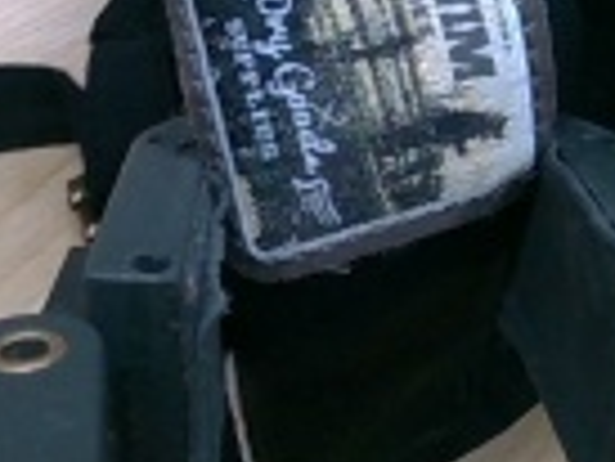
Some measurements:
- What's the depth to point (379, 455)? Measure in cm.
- Looks like 11.9 centimeters.
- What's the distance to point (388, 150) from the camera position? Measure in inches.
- About 3.0 inches.
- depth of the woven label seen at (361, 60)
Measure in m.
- Depth: 0.075 meters.
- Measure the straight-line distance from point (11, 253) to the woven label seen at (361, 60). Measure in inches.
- My estimate is 4.6 inches.
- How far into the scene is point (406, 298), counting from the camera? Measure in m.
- Its depth is about 0.095 meters.
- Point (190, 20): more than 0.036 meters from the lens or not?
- Yes.
